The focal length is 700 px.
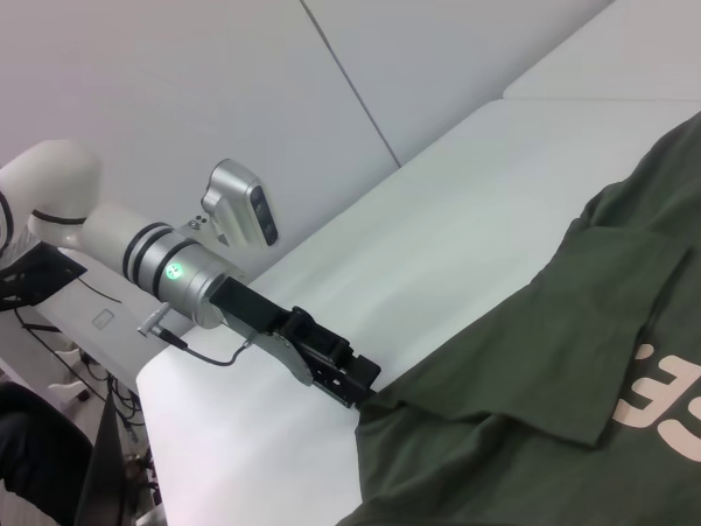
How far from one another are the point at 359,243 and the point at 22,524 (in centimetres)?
234.2

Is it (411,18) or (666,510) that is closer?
(666,510)

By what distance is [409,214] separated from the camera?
2.690ft

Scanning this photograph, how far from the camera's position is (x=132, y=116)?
0.85 meters

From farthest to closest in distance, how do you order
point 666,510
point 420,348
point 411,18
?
point 411,18, point 420,348, point 666,510

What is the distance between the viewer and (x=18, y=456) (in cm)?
185.1

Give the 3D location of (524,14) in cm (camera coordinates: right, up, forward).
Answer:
(24.0, 34.3, 98.4)

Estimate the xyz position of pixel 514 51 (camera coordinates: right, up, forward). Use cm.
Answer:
(23.1, 29.6, 99.6)

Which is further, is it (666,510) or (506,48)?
(506,48)

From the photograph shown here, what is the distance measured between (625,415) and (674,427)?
1.15 inches

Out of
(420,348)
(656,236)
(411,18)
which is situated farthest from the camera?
(411,18)

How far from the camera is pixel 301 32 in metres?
0.90

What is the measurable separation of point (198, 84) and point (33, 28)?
7.30 inches

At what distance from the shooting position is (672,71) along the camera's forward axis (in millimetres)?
722

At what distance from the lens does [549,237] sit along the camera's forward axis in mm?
603

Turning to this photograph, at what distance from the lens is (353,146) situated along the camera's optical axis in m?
0.96

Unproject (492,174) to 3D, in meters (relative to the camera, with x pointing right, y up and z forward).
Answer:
(0.156, 0.097, 0.775)

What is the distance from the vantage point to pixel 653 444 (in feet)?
1.22

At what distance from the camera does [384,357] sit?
603mm

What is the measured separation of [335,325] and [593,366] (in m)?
0.32

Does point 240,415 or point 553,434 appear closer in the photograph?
point 553,434

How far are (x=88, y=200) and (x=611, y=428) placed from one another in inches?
16.77

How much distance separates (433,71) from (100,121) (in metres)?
0.43
